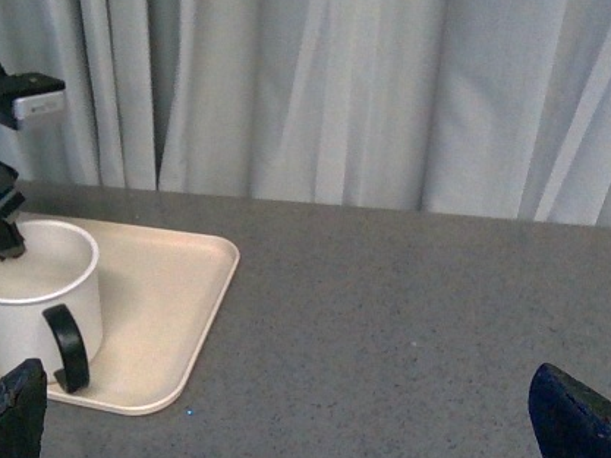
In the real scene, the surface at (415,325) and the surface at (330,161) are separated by 21.1 cm, point to point.
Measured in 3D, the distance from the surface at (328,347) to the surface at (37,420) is 37.9 cm.
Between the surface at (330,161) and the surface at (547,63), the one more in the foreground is the surface at (547,63).
